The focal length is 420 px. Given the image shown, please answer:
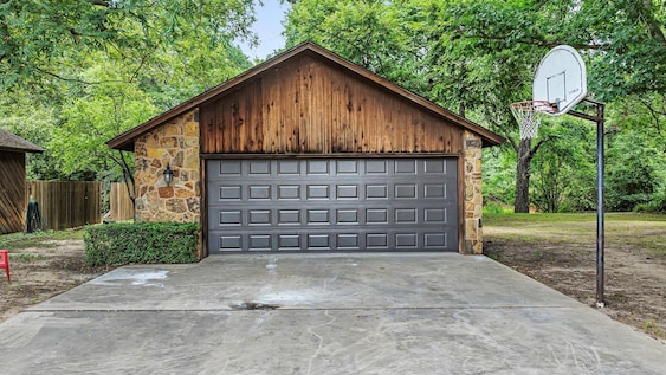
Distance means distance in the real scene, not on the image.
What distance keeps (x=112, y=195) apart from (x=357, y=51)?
11.0 metres

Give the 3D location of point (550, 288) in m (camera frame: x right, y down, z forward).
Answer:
(3.08, 1.42, 6.00)

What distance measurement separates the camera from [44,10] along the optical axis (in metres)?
6.71

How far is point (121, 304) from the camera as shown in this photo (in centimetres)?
503

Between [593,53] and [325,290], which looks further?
[593,53]

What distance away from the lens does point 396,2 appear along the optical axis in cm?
1508

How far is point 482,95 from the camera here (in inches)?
507

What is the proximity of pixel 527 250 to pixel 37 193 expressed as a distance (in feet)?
46.2

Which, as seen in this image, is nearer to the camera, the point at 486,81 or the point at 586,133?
the point at 486,81

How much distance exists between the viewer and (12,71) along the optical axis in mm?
6900

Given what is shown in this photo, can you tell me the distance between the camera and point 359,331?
415 cm

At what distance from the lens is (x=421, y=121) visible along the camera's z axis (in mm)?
8747

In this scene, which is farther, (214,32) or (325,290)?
(214,32)

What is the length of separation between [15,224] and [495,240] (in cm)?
1421

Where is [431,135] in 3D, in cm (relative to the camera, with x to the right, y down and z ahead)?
(204, -109, 875)

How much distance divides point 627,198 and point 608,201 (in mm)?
802

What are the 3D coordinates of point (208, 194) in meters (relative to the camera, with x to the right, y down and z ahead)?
(-2.60, 0.15, 8.67)

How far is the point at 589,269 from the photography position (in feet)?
24.0

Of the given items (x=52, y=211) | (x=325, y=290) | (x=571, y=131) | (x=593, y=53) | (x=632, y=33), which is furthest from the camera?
(x=571, y=131)

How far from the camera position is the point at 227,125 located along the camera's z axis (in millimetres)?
8497

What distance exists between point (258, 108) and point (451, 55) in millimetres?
5701

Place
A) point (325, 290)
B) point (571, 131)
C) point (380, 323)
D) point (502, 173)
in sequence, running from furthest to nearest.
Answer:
point (502, 173)
point (571, 131)
point (325, 290)
point (380, 323)

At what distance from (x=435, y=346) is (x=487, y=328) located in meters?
0.79
